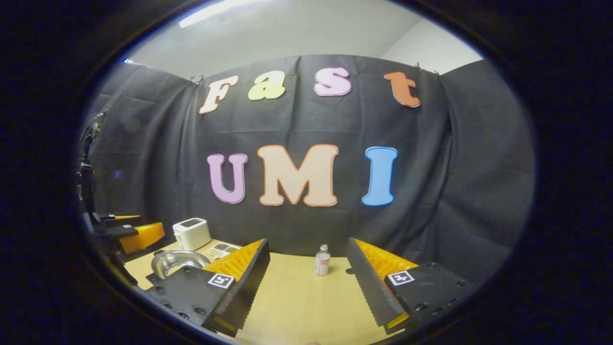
From where this photo was taken, how far away is the spot at pixel (354, 126)? Tell me briefly.
Answer: Depth: 68.8 cm.
Where along the depth axis is the spot at pixel (337, 160), counting from the camera? Tell me briefly.
Answer: It's 70.0 cm away.
Please report the distance between the lens and the spot at pixel (298, 270). Tell me briefly.
Answer: Close to 62.1 cm.
